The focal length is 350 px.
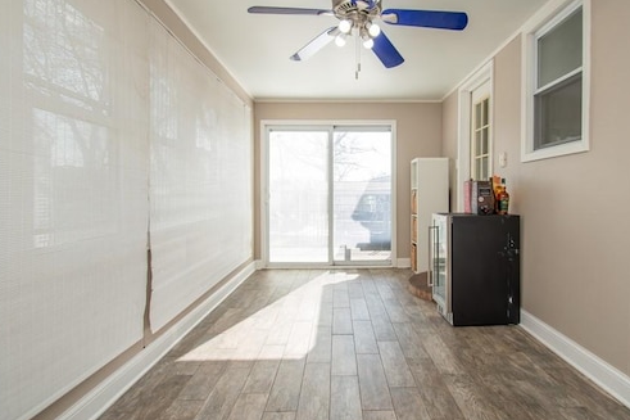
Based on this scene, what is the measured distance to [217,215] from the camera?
3472 mm

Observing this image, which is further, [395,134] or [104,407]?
[395,134]

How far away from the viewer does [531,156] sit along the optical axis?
2449 millimetres

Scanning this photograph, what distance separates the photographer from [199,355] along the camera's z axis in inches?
96.7

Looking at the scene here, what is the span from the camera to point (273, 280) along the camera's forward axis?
4.41 m

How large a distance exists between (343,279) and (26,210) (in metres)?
3.37

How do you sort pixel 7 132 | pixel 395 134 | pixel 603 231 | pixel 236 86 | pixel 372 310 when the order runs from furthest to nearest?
pixel 395 134 > pixel 236 86 > pixel 372 310 > pixel 603 231 > pixel 7 132

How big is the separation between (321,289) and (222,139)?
6.22 feet

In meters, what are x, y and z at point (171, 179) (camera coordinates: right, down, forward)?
(-0.97, -0.22, 2.51)

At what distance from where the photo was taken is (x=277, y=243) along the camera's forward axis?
5.13m

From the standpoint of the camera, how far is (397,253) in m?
4.92

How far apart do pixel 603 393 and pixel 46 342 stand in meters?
2.60

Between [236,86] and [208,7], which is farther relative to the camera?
[236,86]

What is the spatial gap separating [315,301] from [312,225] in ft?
5.55

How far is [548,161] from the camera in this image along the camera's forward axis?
2.26 m

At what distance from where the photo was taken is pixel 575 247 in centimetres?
201

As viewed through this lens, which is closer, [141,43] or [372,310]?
[141,43]

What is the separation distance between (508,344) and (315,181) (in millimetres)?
3226

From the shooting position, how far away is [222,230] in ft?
11.9

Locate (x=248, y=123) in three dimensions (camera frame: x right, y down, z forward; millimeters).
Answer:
(-844, -1126, 4581)

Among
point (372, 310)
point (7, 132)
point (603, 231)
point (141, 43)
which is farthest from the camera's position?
point (372, 310)

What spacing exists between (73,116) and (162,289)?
1201 millimetres

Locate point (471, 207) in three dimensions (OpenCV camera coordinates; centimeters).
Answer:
(130, -2, 278)
